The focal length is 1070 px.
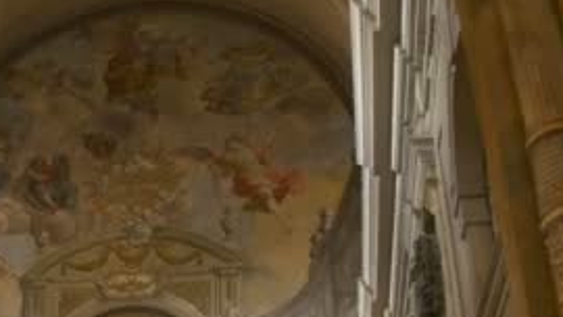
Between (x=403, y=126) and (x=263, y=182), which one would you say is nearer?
(x=403, y=126)

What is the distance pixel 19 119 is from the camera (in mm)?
20228

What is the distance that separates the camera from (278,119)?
66.9 feet

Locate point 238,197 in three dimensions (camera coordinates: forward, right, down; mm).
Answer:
(20053, -799, 719)

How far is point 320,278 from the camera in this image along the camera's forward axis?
62.5 feet

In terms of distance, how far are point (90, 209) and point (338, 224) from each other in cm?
466

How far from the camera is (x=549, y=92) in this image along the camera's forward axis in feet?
17.0

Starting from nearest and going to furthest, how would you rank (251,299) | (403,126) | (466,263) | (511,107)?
(511,107)
(466,263)
(403,126)
(251,299)

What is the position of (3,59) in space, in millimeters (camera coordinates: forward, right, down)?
(20389, -5373, -1933)

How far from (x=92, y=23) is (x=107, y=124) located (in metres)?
2.02

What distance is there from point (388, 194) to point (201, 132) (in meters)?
9.21

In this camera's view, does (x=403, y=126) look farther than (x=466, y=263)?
Yes

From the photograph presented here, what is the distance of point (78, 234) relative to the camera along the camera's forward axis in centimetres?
1979

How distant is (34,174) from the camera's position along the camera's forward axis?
20.0 meters

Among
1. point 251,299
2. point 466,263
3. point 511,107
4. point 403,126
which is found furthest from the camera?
point 251,299

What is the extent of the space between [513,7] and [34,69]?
53.0ft

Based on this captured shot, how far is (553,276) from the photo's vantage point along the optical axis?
4774 millimetres

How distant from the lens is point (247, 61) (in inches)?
815

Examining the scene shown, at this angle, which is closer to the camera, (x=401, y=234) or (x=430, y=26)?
(x=430, y=26)

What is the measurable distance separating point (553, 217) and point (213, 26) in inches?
650

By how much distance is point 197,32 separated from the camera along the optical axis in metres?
20.8

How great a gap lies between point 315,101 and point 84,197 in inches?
186

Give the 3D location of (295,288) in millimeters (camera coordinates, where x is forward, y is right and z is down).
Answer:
(19189, 235, 2319)
